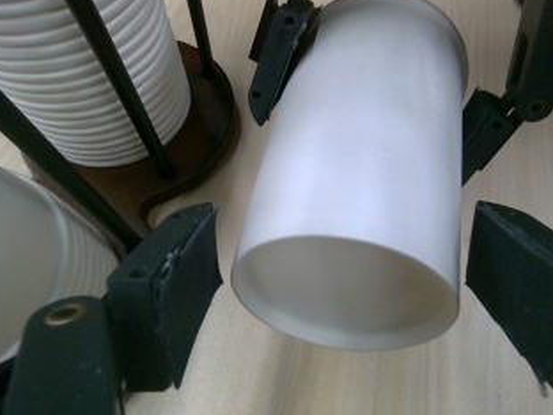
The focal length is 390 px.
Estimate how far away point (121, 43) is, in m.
0.14
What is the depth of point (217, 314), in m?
0.17
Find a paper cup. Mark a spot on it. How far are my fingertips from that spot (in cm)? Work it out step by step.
Where the fingertips would meet: at (340, 228), depth ~ 11.4 cm
Paper cup: at (344, 275), depth ~ 8.6 cm
Forward = object depth - fingertip depth = 8.6 - 11.4 = -2.8 cm
Right of the fingertips ~ -0.1 cm
Down from the fingertips ~ 0.9 cm
Distance = sqrt(forward**2 + right**2 + down**2) = sqrt((-2.8)**2 + (-0.1)**2 + 0.9**2) = 2.9 cm
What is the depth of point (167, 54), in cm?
16.2
